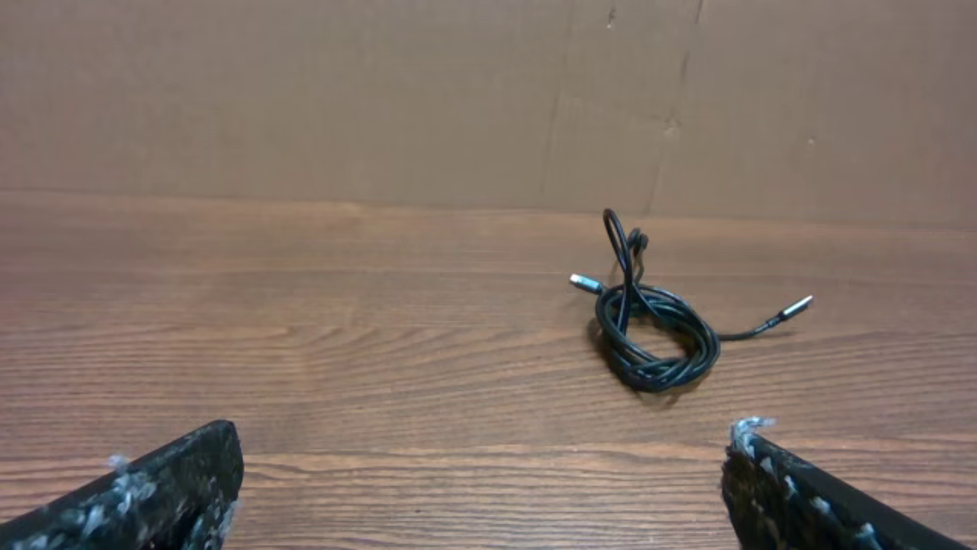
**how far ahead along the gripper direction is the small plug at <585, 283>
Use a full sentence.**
Only counting the approach direction, the small plug at <585, 283> is forward of the fingertip plane by 35.4cm.

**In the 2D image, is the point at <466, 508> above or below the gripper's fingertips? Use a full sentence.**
The point at <466, 508> appears below the gripper's fingertips in the 2D image.

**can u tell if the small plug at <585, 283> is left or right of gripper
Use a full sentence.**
With respect to the fingers, the small plug at <585, 283> is located on the right.

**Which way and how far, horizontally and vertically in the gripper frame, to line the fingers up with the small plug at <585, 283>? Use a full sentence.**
Aligning the claw with the small plug at <585, 283> in the gripper frame takes 9.1cm right and 14.4cm down.

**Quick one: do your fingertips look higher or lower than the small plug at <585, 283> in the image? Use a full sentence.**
The fingertips are lower in the image.

